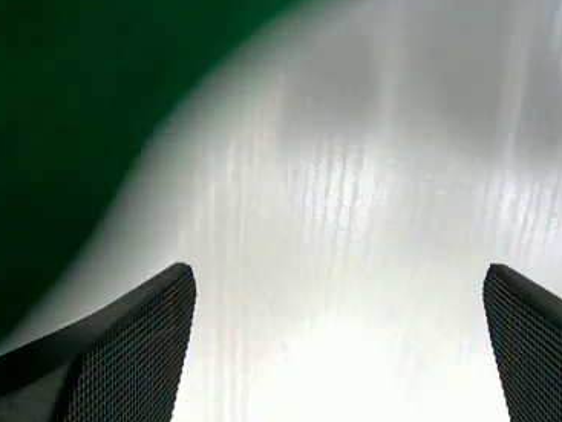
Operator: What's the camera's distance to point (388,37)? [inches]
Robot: around 7.0in
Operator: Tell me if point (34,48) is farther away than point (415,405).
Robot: no
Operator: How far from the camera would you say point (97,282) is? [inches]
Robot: around 8.8in
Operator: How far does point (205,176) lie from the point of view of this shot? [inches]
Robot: around 7.9in
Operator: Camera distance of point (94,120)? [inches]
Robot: around 7.6in
